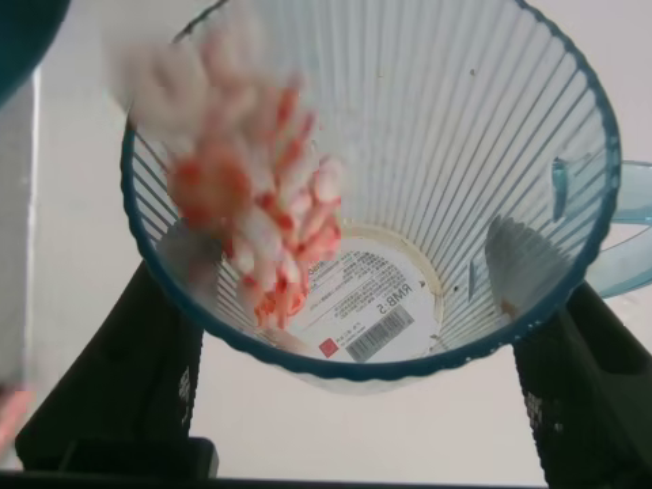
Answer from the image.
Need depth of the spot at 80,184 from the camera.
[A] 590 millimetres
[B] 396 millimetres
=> B
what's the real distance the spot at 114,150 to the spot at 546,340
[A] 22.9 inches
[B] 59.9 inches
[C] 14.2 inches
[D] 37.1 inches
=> C
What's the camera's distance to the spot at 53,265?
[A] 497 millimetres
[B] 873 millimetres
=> A
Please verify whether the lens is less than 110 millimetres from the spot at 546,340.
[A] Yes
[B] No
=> A
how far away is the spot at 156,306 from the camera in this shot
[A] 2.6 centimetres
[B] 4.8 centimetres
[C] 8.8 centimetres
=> C
